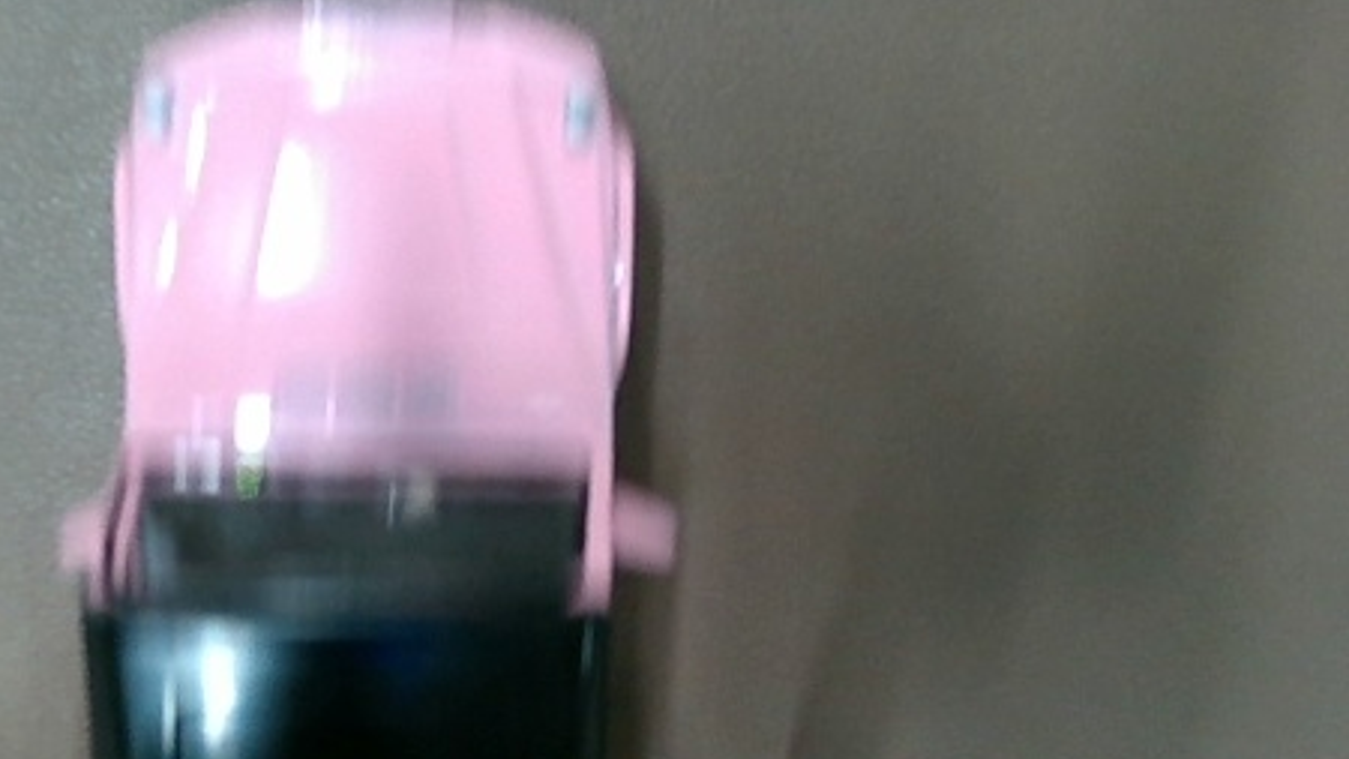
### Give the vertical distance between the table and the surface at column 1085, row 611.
0.0 cm

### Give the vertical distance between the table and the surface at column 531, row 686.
3.1 cm

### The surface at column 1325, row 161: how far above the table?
0.0 cm

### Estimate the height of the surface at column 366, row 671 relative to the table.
3.1 cm

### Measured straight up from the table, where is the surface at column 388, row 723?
3.1 cm

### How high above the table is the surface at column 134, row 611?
3.0 cm

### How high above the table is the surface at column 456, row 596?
2.9 cm

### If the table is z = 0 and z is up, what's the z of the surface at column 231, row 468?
1.7 cm

